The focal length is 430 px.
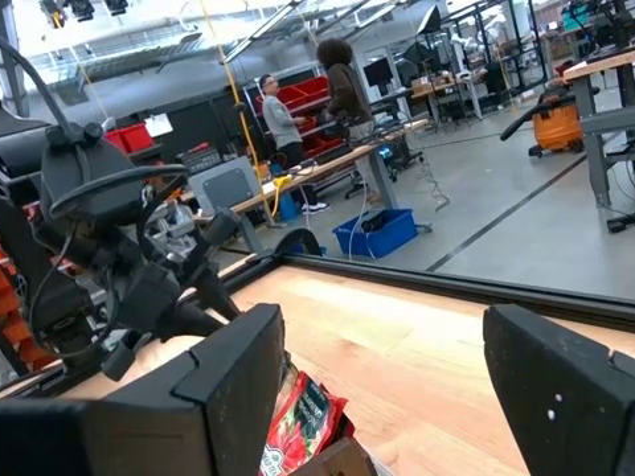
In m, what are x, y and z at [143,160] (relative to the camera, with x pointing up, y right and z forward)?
(0.403, -0.904, 2.299)

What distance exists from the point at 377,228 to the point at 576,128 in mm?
1843

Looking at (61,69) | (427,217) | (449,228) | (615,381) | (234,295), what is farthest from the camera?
(61,69)

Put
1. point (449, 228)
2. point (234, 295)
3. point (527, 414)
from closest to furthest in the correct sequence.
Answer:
1. point (527, 414)
2. point (234, 295)
3. point (449, 228)

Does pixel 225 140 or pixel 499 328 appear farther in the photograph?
pixel 225 140

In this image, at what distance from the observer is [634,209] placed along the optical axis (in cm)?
219.7

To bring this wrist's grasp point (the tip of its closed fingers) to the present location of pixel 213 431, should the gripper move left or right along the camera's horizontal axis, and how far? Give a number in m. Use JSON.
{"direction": "left", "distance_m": 0.032}

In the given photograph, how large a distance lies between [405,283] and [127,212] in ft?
1.17

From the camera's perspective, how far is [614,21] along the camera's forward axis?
2.18 m

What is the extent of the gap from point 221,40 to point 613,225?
4233 millimetres

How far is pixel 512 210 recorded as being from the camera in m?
2.81

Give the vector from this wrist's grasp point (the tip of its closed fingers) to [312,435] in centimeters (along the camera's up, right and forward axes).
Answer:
(-11.1, -2.0, 17.3)

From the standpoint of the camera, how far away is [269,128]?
3.40 meters

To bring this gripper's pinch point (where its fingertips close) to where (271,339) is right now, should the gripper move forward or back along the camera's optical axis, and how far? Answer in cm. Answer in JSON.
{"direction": "back", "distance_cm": 1.9}

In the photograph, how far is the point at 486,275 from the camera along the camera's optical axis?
2.18 meters

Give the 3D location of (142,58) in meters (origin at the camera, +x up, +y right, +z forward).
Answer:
(1.844, -1.797, 4.525)

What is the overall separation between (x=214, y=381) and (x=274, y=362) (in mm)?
29

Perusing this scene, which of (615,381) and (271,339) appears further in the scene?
(271,339)

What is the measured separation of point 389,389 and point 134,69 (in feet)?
16.14

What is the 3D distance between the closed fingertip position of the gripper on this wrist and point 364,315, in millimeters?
441

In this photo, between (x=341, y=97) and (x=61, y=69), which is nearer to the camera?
(x=341, y=97)

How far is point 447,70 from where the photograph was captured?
4898 millimetres

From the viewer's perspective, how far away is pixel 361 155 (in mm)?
2795

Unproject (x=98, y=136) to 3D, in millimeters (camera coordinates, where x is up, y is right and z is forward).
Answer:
(77, -166, 337)

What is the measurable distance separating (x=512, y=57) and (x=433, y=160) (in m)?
1.42

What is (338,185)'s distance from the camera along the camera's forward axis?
5.14m

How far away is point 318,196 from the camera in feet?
16.52
